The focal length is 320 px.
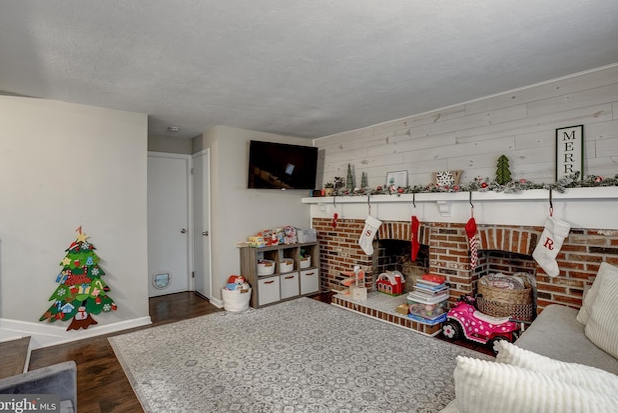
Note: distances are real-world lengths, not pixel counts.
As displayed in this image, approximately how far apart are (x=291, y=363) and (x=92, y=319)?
211cm

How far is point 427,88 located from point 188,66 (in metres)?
1.99

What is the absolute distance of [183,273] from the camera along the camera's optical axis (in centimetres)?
482

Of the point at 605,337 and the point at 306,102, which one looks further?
the point at 306,102

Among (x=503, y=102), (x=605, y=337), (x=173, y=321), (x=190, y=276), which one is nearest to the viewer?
(x=605, y=337)

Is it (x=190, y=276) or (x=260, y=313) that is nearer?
(x=260, y=313)

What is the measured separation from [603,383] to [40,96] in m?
4.12

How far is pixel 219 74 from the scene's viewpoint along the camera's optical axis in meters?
2.47

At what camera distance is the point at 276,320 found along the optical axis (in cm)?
351

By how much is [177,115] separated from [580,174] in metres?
3.80

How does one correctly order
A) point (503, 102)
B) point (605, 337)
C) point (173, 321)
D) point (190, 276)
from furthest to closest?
point (190, 276) → point (173, 321) → point (503, 102) → point (605, 337)

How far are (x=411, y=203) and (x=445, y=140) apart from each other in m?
0.76

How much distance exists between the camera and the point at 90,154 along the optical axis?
323 cm

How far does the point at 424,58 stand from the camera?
2258 mm

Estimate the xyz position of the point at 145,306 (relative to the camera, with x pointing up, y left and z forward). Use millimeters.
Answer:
(-1087, 1784, 3534)

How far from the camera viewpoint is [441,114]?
3434mm

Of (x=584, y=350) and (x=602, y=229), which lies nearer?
(x=584, y=350)

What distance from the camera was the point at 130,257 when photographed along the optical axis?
3447 mm

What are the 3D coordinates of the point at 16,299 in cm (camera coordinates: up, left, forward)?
(-83, 261, 290)

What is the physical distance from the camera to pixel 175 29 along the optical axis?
1.84m

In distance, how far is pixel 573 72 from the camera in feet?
8.29

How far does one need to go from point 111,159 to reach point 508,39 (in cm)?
360

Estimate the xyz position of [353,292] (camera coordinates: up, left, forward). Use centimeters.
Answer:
(-101, -53, 382)
